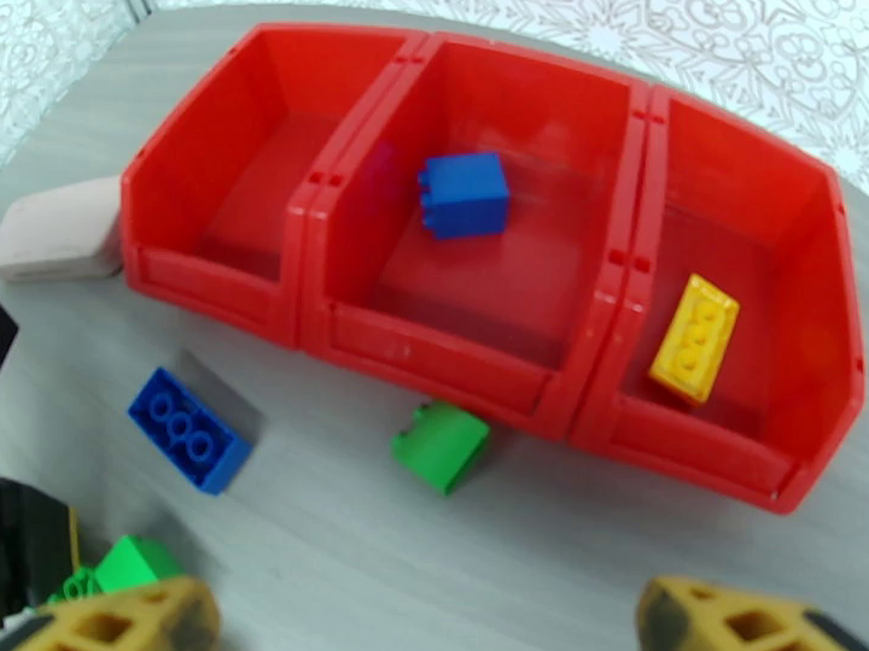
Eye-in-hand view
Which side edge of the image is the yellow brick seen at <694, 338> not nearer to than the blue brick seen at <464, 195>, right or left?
left
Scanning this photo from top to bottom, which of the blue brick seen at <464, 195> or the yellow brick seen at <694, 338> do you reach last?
the yellow brick
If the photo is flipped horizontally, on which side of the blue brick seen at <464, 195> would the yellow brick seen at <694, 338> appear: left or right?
left
